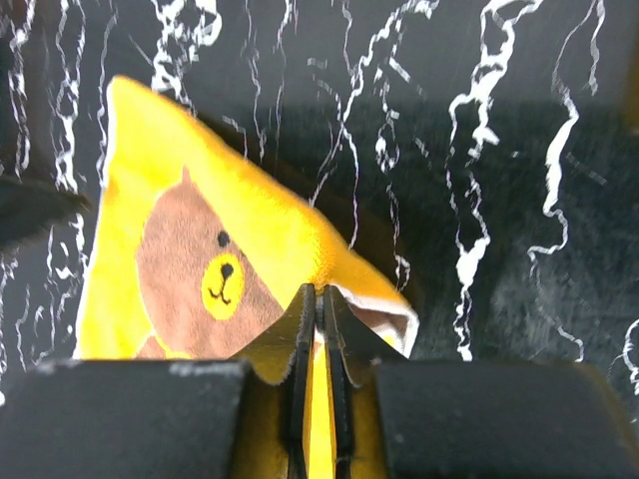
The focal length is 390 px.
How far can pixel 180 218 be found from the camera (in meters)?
0.27

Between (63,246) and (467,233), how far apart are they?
12.58 inches

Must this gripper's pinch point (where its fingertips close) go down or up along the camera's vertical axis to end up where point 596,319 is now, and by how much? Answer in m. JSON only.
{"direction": "down", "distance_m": 0.019}

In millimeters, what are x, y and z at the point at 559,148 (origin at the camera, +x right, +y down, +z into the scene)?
(122, -49, 200)

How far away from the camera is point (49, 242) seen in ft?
1.09

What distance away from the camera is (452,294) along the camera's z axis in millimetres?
221

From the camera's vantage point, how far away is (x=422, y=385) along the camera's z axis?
3.9 centimetres

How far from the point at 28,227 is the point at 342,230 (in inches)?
7.44

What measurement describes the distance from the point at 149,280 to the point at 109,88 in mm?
155

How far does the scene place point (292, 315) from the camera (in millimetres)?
111

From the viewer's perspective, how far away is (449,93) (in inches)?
8.56

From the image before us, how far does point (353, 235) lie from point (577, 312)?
0.13 meters

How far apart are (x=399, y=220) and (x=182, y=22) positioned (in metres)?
0.21

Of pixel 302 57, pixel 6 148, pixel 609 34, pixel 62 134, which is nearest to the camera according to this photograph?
pixel 609 34

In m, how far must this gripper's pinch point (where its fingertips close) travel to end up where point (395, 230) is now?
0.10

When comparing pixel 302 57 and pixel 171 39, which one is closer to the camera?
pixel 302 57

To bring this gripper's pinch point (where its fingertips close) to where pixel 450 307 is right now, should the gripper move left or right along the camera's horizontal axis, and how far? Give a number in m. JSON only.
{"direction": "right", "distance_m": 0.074}

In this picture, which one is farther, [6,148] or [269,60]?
[6,148]

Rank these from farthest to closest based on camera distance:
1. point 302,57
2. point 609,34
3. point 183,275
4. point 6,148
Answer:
point 6,148
point 183,275
point 302,57
point 609,34

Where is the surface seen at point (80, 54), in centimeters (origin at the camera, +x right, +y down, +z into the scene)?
(-19.6, -15.3, 31.2)

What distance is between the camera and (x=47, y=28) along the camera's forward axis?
0.32 metres

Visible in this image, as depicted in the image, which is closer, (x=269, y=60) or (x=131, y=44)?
(x=269, y=60)

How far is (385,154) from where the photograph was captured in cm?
23.1

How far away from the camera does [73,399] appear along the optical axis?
0.03 m

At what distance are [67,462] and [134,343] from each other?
0.30 meters

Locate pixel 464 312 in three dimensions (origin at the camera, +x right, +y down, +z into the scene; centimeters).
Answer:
(7.9, 3.9, 21.9)

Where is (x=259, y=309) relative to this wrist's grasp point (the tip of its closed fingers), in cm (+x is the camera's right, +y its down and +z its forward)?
(-4.0, 2.3, 10.4)
